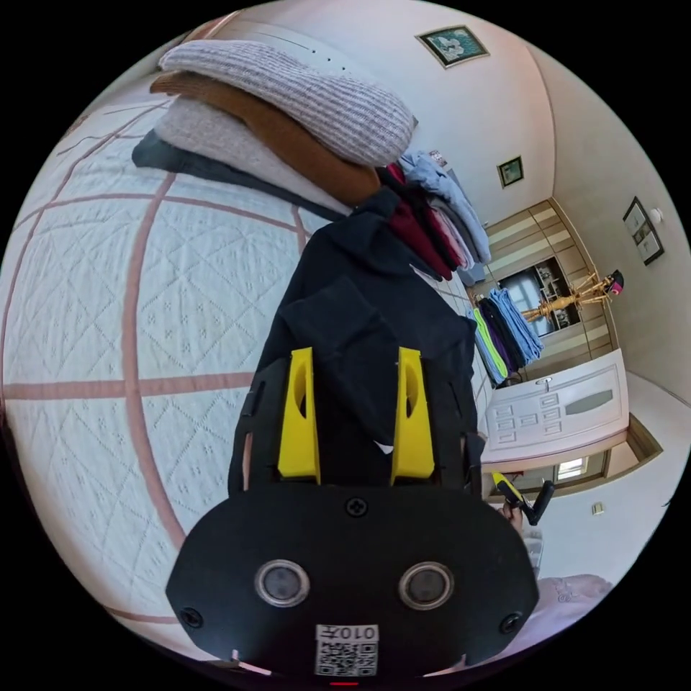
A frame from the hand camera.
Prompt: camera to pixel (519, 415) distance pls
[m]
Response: 2.223m

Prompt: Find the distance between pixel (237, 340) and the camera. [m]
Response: 0.199m

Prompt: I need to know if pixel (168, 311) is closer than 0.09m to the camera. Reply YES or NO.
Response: NO

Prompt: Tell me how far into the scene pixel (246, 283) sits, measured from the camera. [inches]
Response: 8.8in

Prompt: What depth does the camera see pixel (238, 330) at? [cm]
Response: 20.3cm

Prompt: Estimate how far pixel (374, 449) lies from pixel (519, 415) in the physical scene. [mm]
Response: 3247mm

